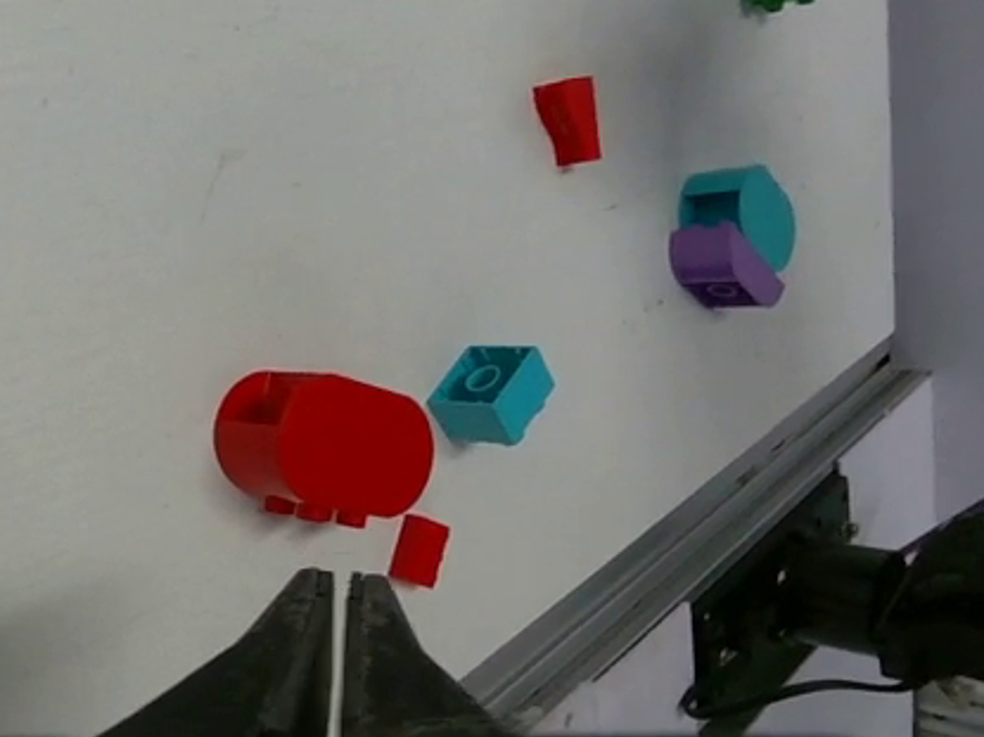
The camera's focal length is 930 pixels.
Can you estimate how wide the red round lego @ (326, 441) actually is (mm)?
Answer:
41 millimetres
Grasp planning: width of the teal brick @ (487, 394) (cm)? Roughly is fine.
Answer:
The teal brick @ (487, 394): about 4 centimetres.
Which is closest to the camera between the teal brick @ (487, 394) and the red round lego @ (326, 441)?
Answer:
The red round lego is nearer the lens.
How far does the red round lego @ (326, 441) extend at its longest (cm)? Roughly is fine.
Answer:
It comes to about 7 centimetres.
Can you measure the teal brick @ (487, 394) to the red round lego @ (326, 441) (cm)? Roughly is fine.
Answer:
Around 8 centimetres, point to point.
